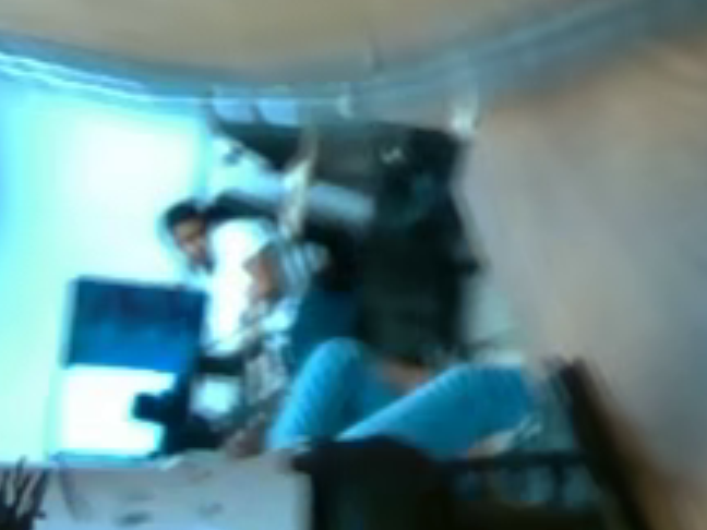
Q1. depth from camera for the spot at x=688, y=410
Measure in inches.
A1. 19.1in

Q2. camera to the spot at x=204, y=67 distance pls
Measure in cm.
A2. 97.9cm

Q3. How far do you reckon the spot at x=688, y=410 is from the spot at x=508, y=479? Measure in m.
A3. 0.142m

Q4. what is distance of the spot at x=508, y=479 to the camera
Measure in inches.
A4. 23.5in

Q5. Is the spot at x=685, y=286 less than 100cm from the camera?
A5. yep

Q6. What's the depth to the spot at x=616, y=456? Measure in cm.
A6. 56.1cm

